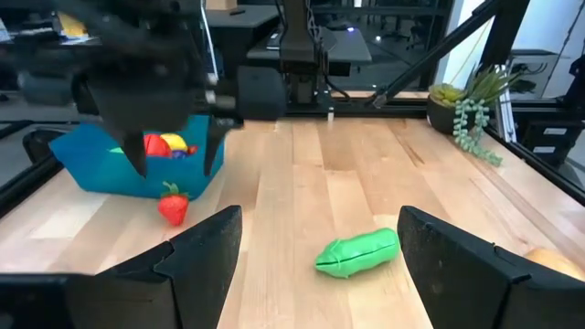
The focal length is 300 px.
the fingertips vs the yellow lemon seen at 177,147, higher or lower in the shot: lower
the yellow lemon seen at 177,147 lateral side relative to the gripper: left
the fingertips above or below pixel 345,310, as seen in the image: above
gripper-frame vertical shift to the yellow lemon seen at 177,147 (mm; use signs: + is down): 61
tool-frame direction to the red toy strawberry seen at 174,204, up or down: down
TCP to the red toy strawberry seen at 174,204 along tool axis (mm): 191
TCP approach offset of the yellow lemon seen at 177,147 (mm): 304
